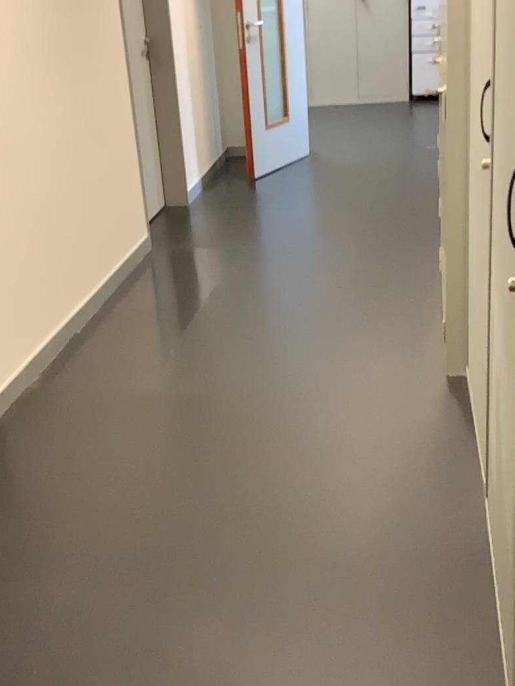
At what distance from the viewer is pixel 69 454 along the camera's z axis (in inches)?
138

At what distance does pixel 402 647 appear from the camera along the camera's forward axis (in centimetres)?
239

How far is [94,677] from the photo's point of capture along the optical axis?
2355 mm

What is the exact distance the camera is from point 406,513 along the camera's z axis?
2975mm

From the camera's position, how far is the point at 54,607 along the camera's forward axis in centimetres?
263

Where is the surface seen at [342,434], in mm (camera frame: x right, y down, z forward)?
(284, 306, 3499)

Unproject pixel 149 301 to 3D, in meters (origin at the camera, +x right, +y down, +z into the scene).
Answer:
(-0.51, -0.20, 5.03)

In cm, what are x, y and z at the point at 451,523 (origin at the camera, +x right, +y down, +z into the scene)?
(54, 51, 291)

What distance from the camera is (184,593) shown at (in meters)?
2.66

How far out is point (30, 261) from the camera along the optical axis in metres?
4.19

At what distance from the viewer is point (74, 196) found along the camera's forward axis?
4744mm

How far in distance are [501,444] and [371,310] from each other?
273 cm

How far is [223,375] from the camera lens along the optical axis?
4.08m
